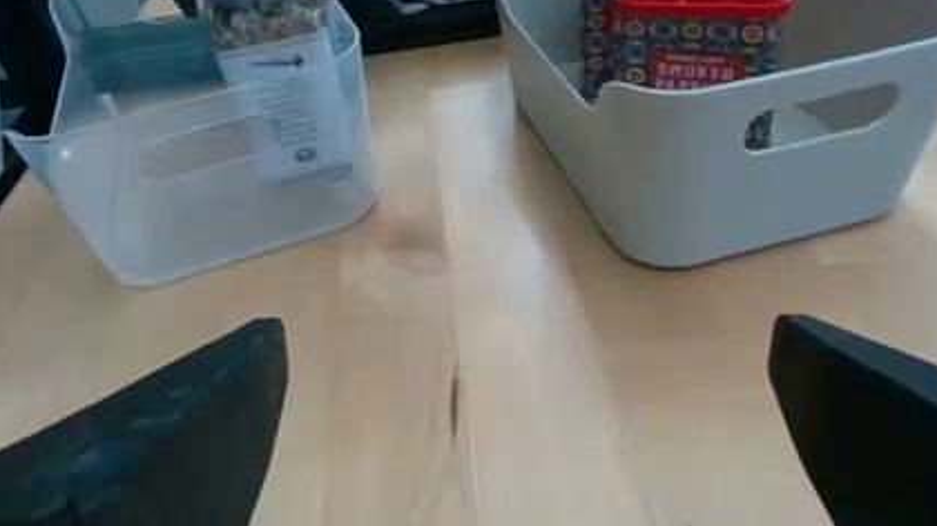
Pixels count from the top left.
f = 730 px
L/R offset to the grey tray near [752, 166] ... 91 mm right
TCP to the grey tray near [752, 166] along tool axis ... 151 mm
